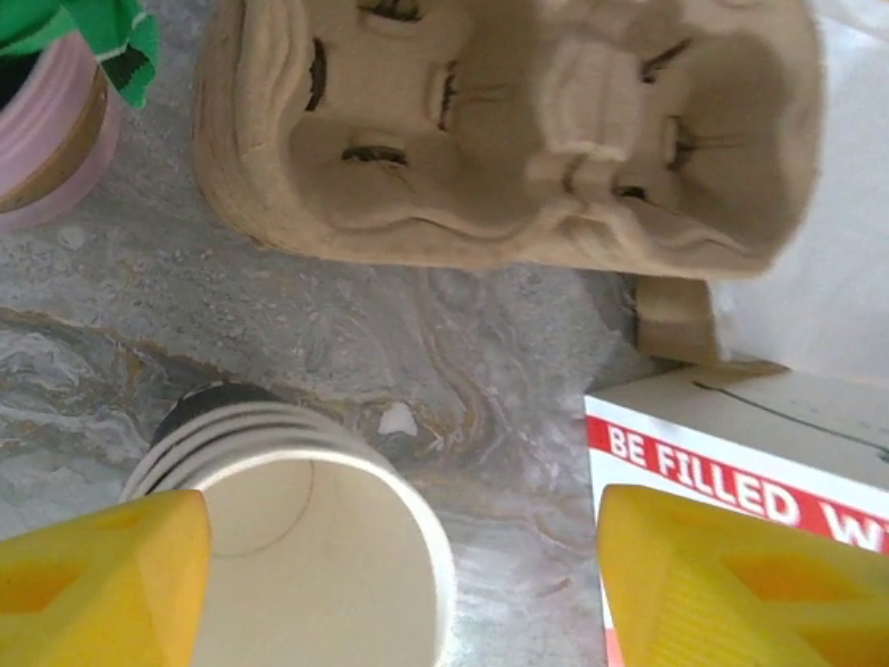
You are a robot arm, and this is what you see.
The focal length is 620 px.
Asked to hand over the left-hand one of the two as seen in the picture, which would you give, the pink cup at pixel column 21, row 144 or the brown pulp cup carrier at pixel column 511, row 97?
The pink cup

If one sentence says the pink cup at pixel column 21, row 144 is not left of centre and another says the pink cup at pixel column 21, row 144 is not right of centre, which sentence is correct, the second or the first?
The second

